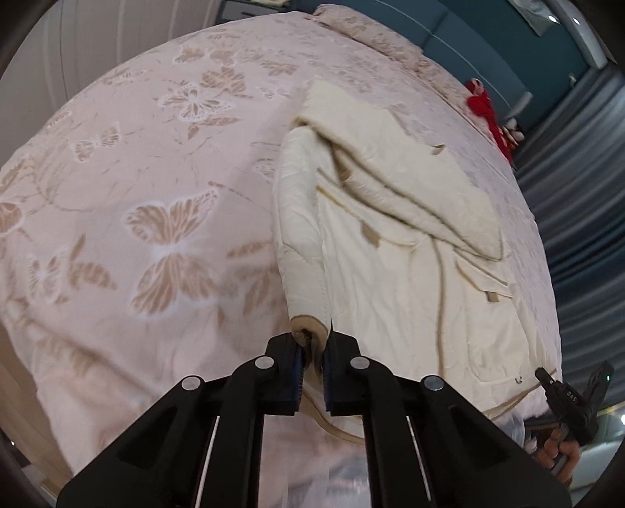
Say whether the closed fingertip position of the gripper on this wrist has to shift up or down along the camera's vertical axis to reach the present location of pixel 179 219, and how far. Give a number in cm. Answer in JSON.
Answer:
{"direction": "up", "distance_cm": 6.8}

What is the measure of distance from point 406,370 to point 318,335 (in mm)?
168

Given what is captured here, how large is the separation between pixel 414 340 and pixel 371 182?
189mm

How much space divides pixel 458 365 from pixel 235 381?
29.1 cm

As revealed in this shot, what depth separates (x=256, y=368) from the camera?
0.074 m

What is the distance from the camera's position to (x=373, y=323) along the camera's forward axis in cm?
21.2

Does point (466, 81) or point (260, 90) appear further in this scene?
point (466, 81)

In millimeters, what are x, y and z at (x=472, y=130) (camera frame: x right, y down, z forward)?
(906, -701, 1009)

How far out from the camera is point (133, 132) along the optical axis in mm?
212

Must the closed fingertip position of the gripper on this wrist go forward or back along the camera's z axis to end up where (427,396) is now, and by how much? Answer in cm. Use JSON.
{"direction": "back", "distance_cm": 7.2}

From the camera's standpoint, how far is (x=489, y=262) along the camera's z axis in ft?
1.212

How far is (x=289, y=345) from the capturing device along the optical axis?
9.1 cm

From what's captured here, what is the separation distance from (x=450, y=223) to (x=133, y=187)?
41.3cm

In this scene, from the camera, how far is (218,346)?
0.567 ft

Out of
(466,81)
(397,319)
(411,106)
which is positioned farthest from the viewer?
(466,81)

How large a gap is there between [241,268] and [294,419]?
0.472 ft

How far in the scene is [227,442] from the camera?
44mm

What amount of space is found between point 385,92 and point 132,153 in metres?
0.699

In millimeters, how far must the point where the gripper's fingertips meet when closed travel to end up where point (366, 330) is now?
95

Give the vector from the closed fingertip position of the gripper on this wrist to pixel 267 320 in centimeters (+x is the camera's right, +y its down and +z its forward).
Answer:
(-3.8, 2.3, 6.9)

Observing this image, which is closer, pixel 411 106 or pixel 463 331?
pixel 463 331

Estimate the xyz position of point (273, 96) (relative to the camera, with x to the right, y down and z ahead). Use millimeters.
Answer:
(-67, -274, 351)

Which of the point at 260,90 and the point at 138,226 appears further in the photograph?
the point at 260,90

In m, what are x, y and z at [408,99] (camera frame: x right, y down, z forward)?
(0.331, -0.532, 0.660)

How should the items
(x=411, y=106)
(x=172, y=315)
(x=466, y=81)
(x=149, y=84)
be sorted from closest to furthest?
(x=172, y=315) < (x=149, y=84) < (x=411, y=106) < (x=466, y=81)

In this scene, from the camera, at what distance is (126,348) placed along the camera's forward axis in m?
0.135

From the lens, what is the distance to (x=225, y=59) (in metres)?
0.358
